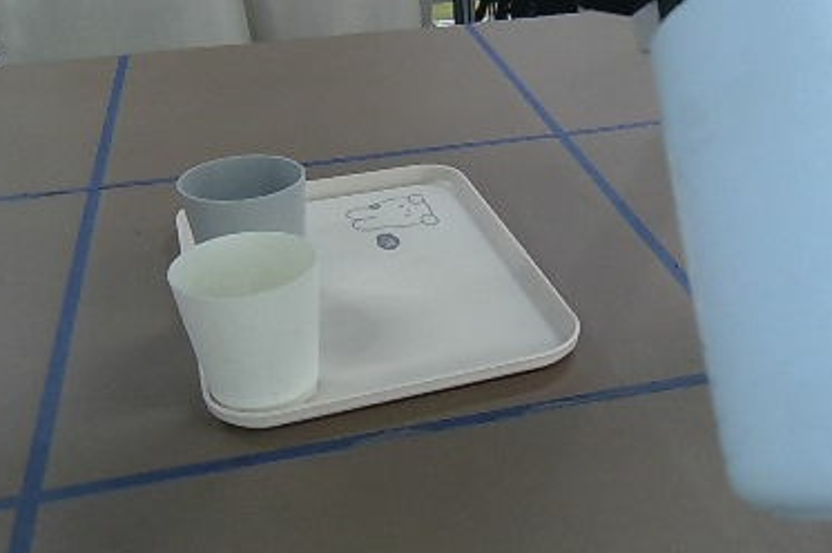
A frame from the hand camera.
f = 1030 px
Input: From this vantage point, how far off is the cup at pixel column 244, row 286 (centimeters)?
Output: Its depth is about 57.0 cm.
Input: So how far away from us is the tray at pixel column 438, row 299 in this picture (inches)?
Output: 26.6 in.
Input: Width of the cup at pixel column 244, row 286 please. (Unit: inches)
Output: It's about 2.7 in across.
